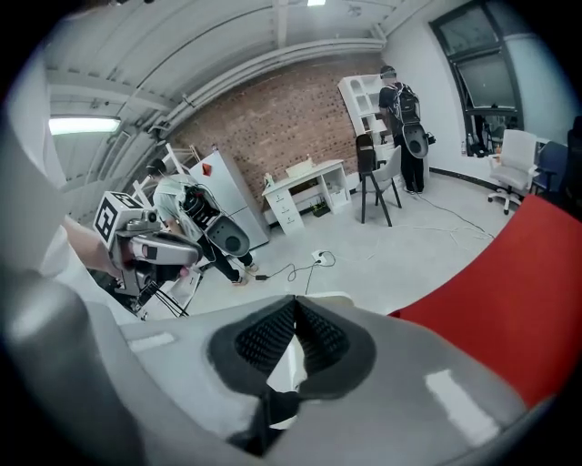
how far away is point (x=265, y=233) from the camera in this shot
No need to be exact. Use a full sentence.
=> Along the camera's viewing axis, point (x=265, y=233) is 212 cm out.
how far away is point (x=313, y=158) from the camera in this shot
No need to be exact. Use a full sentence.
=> Along the camera's viewing axis, point (x=313, y=158) is 218 cm out.
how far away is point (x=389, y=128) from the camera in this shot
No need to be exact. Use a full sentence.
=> Along the camera's viewing axis, point (x=389, y=128) is 150 cm out.
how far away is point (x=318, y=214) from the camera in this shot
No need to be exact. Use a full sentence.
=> Along the camera's viewing axis, point (x=318, y=214) is 223 cm out.
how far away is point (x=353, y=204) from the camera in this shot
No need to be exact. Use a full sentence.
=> Along the camera's viewing axis, point (x=353, y=204) is 210 cm out.
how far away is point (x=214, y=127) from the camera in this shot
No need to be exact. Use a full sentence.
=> Along the camera's viewing axis, point (x=214, y=127) is 180 cm out.
